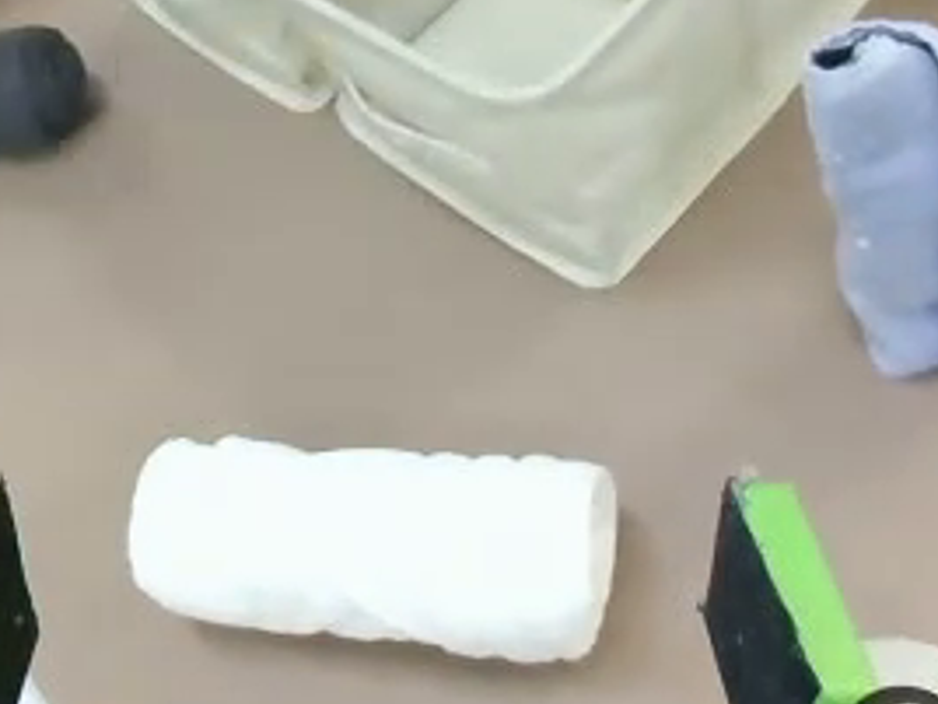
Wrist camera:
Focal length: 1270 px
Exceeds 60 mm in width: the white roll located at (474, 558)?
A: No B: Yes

B

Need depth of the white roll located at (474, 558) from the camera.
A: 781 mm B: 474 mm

B

